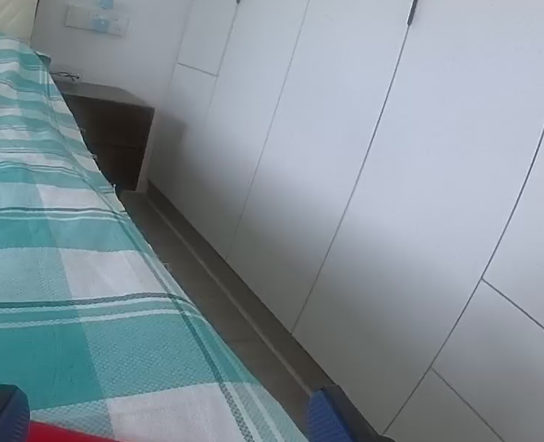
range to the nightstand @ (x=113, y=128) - 58.1 inches
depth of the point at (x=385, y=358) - 38.0 inches
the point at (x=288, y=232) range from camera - 49.7 inches
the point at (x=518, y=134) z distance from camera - 30.1 inches
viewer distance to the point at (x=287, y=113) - 50.8 inches
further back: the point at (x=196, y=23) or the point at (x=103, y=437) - the point at (x=196, y=23)
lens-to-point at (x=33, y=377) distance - 9.2 inches
